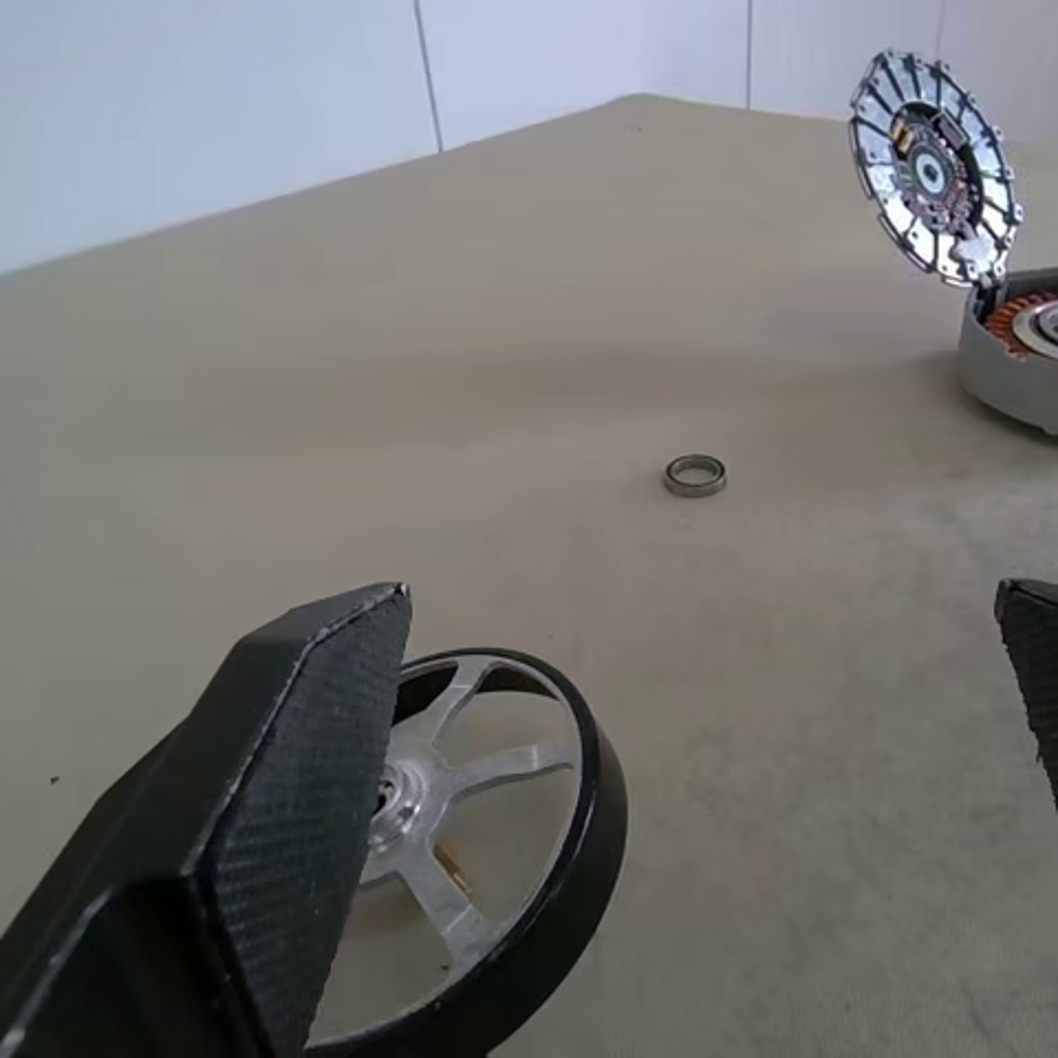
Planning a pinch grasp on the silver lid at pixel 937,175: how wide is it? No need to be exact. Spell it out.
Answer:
Five centimetres.
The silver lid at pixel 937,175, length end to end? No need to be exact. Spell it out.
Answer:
Eight centimetres.
